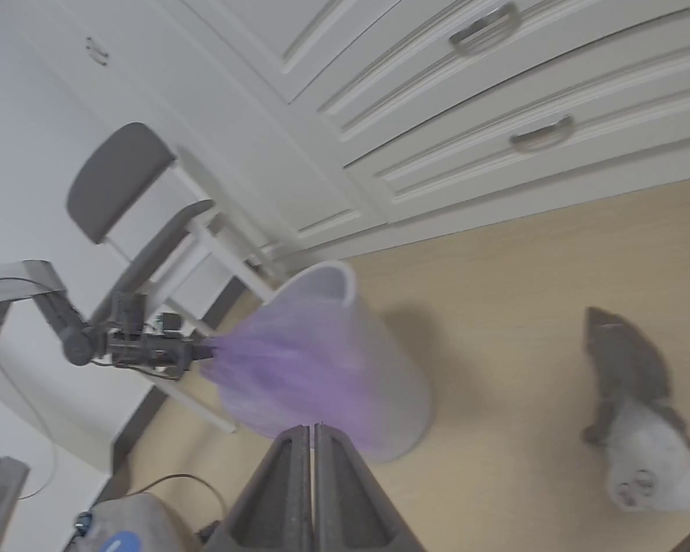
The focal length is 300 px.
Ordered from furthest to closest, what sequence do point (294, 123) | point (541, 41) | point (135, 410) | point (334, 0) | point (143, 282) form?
point (135, 410) → point (294, 123) → point (143, 282) → point (334, 0) → point (541, 41)

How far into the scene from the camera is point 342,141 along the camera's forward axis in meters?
0.617

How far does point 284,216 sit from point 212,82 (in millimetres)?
458

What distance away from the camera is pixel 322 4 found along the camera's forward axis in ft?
1.289

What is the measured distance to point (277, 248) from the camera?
1.138m

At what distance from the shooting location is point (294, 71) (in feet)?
1.704

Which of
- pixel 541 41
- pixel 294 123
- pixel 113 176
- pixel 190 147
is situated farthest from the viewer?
pixel 190 147

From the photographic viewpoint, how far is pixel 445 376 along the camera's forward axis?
0.444m

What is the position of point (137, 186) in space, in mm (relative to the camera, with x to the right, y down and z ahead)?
(-604, -268, 740)

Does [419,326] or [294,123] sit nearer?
[419,326]

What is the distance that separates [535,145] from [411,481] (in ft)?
1.762

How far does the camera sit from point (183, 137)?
0.834m

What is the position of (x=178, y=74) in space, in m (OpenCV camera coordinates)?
(-0.424, -0.536, 0.624)

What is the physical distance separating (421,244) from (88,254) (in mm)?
1282

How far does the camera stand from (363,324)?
31.3cm

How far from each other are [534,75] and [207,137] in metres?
0.821

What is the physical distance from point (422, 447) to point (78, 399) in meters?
1.424

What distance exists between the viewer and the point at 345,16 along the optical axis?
39.9 centimetres

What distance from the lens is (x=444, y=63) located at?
1.314ft

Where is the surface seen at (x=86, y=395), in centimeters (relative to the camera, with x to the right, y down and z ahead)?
(-112.0, 53.6, 98.2)

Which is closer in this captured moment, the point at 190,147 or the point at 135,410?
the point at 190,147

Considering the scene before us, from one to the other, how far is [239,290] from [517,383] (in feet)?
4.358

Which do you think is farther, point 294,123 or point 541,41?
point 294,123
